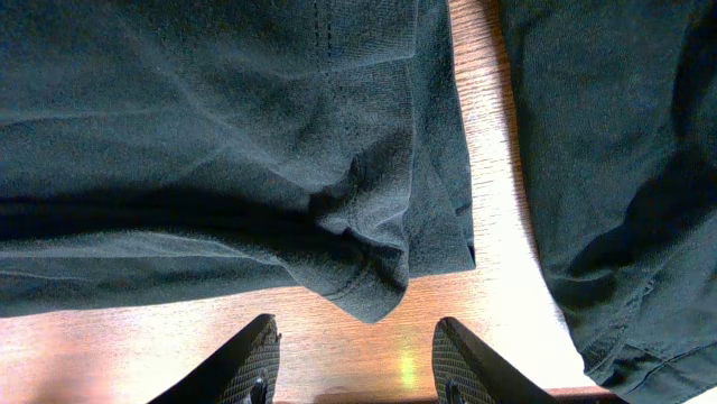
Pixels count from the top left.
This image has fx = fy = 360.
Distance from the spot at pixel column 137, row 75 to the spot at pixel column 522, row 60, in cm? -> 12.7 cm
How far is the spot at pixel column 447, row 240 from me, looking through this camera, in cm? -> 16.8 cm
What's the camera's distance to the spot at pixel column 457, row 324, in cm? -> 8.5 cm
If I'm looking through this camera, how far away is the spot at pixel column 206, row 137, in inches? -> 5.7 in
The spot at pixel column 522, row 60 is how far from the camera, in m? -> 0.107 m
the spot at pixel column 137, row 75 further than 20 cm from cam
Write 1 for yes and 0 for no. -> 0
